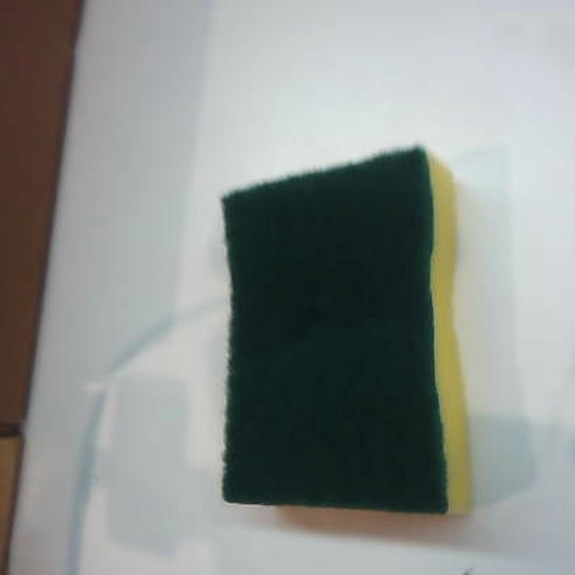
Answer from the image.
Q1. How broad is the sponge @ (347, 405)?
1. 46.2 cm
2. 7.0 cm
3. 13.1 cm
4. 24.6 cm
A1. 2

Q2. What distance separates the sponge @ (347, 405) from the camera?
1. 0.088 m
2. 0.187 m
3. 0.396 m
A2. 2

